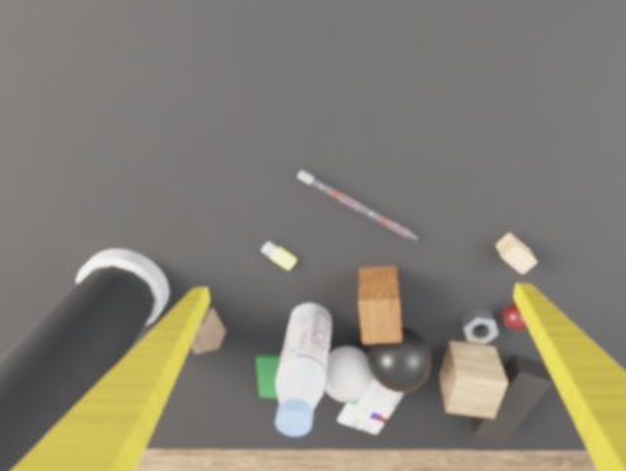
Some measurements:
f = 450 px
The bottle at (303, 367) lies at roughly 42 cm from the camera.
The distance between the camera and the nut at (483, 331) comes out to 49 cm.
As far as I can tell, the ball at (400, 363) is 45 cm from the camera.
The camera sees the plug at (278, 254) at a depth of 47 cm.
